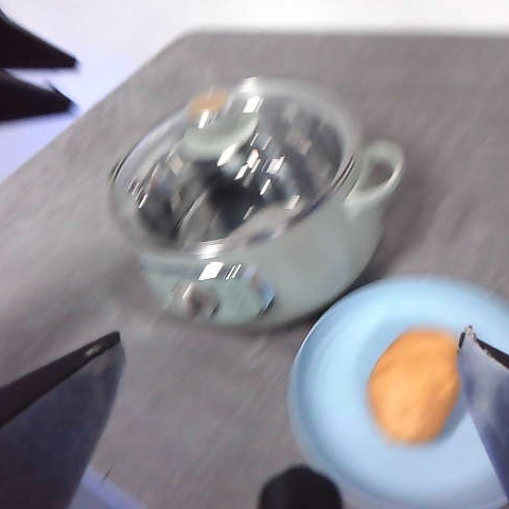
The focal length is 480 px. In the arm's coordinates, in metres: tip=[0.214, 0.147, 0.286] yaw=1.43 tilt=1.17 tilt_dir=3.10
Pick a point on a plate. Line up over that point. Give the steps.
Plate: pixel (337, 425)
Where the gripper would land: below the picture
Gap right in the picture ≈ -0.017 m
Gap up in the picture ≈ 0.099 m
Picture right, in the arm's axes = (cos(yaw), sin(yaw)) = (cos(1.43), sin(1.43)) = (0.140, 0.990)
Picture up, in the arm's axes = (-sin(yaw), cos(yaw)) = (-0.990, 0.140)
Move = gap right * picture right + gap up * picture up = -0.017 * (0.140, 0.990) + 0.099 * (-0.990, 0.140) = (-0.100, -0.003) m
New position = tip + move = (0.214, 0.147) + (-0.100, -0.003) = (0.114, 0.144) m
Length of the move = sqrt((-0.100)^2 + (-0.003)^2) = 0.100 m
Lined up before the move (within 0.02 m)? 0.100 >= 0.02, so no
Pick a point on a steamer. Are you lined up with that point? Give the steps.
Steamer: pixel (264, 203)
Where the gripper would land: below the picture
Gap right in the picture ≈ -0.081 m
Gap up in the picture ≈ 0.348 m
Picture right, in the arm's axes = (cos(yaw), sin(yaw)) = (cos(1.43), sin(1.43)) = (0.140, 0.990)
Picture up, in the arm's axes = (-sin(yaw), cos(yaw)) = (-0.990, 0.140)
Move = gap right * picture right + gap up * picture up = -0.081 * (0.140, 0.990) + 0.348 * (-0.990, 0.140) = (-0.356, -0.031) m
New position = tip + move = (0.214, 0.147) + (-0.356, -0.031) = (-0.142, 0.116) m
Length of the move = sqrt((-0.356)^2 + (-0.031)^2) = 0.357 m
Lined up (within 0.02 m)? 0.357 >= 0.02, so no
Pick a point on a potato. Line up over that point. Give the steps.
Potato: pixel (414, 385)
Where the gripper would land: below the picture
Gap right in the picture ≈ 0.044 m
Gap up in the picture ≈ 0.097 m
Picture right, in the arm's axes = (cos(yaw), sin(yaw)) = (cos(1.43), sin(1.43)) = (0.140, 0.990)
Picture up, in the arm's axes = (-sin(yaw), cos(yaw)) = (-0.990, 0.140)
Move = gap right * picture right + gap up * picture up = 0.044 * (0.140, 0.990) + 0.097 * (-0.990, 0.140) = (-0.090, 0.057) m
New position = tip + move = (0.214, 0.147) + (-0.090, 0.057) = (0.124, 0.204) m
Length of the move = sqrt((-0.090)^2 + 0.057^2) = 0.107 m
Lined up before the move (within 0.02 m)? 0.107 >= 0.02, so no
